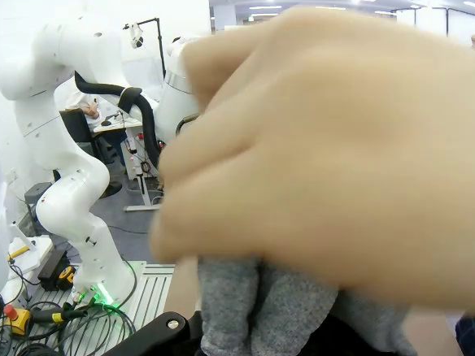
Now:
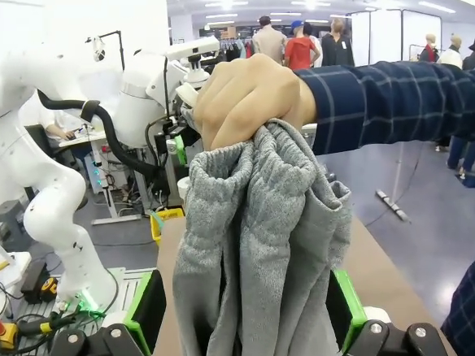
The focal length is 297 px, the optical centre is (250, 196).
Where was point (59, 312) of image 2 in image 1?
[73, 303]
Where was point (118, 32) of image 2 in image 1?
[156, 20]
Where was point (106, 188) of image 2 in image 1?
[140, 176]
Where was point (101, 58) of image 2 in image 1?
[138, 45]
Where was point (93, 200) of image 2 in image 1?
[127, 186]
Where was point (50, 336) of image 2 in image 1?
[61, 326]
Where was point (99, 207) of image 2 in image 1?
[133, 194]
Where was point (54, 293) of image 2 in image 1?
[70, 282]
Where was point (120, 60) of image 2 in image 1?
[159, 48]
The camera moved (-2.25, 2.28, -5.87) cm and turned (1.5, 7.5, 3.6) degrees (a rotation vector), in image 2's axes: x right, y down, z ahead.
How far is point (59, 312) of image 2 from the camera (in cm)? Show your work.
Same point in image 1: (73, 303)
Lens distortion: too large to triangulate
Depth by eye ≈ 67.4 cm
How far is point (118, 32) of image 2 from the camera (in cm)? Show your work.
Same point in image 1: (156, 20)
Lens distortion: too large to triangulate
Depth by eye ≈ 202.4 cm
